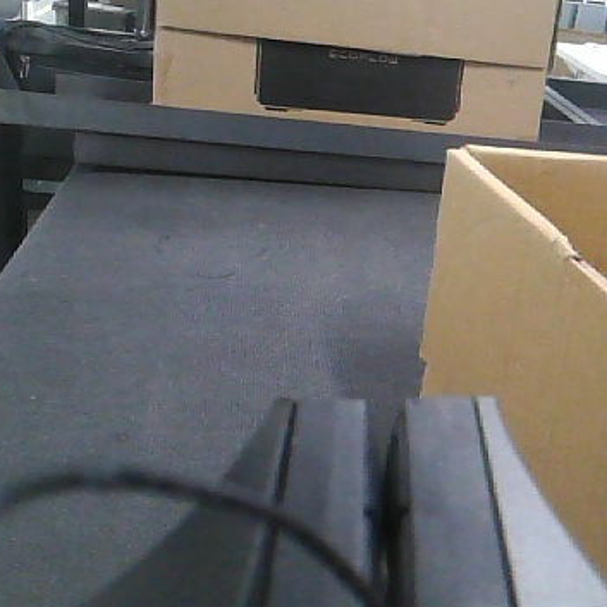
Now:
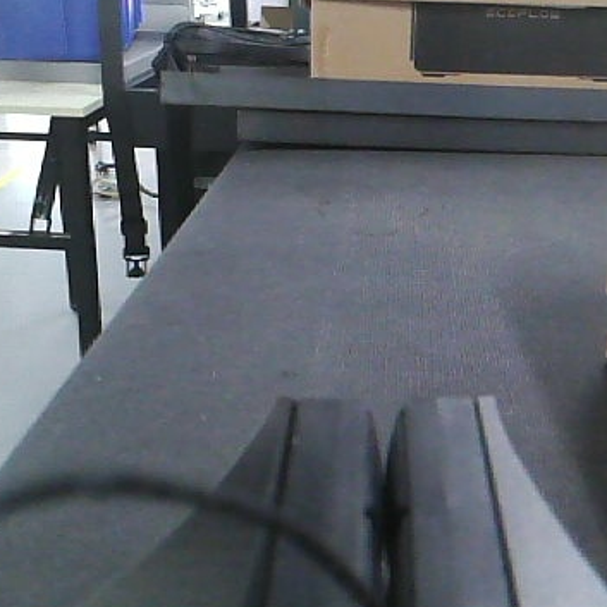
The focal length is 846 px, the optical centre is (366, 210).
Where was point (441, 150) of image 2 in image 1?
[280, 181]
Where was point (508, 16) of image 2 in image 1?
[348, 57]
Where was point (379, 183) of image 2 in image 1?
[218, 217]
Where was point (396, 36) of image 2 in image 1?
[240, 69]
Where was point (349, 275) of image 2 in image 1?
[185, 323]
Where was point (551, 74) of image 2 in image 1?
[386, 114]
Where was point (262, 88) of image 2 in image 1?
[102, 113]
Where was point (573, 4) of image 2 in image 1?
[408, 51]
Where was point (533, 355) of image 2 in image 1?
hidden
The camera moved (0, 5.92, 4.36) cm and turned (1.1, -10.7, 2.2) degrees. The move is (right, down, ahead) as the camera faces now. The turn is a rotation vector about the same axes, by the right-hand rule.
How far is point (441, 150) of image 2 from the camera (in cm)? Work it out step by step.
Same point in image 1: (280, 181)
Lens distortion: small
With the camera's turn undone = (280, 181) rotated by (-1.1, 10.7, -2.2) degrees = (438, 198)
Disparity in y = 198 - 150 = 48 px
Pixels from centre = 198 - 210 = -12 px
Depth = (focal length · move down - pixels from centre · move ahead) / disparity = (846 · 5.92 - (-12) · 4.36) / 48 = (5008.32 - (-52.32)) / 48 = 5060.64 / 48 = 105.4 cm
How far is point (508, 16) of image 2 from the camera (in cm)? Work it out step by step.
Same point in image 1: (348, 57)
Lens distortion: small
With the camera's turn undone = (348, 57) rotated by (-1.1, 10.7, -2.2) degrees = (501, 70)
Disparity in y = 70 - 16 = 54 px
Pixels from centre = 70 - 210 = -140 px
Depth = (focal length · move down - pixels from centre · move ahead) / disparity = (846 · 5.92 - (-140) · 4.36) / 54 = (5008.32 - (-610.4)) / 54 = 5618.72 / 54 = 104.1 cm
